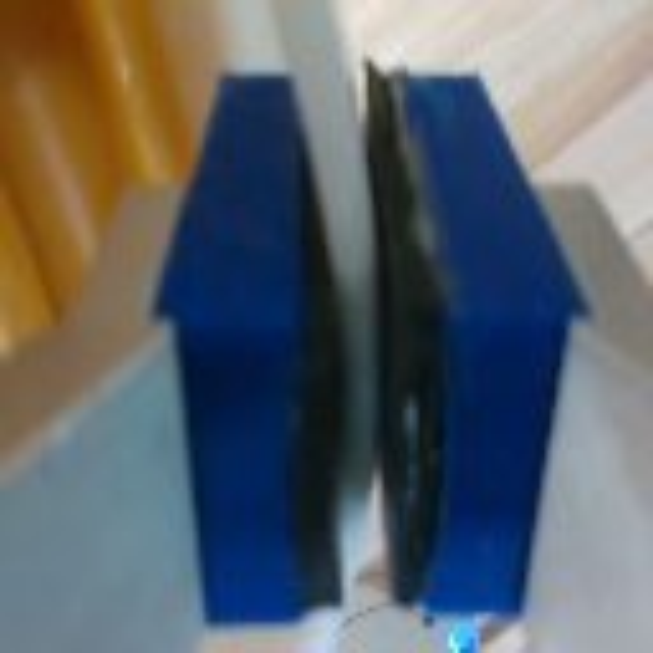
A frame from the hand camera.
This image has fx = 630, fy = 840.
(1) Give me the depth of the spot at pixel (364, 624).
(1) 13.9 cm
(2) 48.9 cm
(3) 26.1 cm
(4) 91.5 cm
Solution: 2
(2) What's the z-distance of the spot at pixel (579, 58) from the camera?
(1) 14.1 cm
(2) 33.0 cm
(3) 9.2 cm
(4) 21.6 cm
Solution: 2
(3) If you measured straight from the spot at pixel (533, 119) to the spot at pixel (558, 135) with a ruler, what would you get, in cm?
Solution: 1.9 cm
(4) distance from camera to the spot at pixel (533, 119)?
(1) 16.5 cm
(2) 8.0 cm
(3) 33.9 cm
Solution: 3
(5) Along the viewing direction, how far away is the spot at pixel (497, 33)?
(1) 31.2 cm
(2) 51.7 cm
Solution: 1
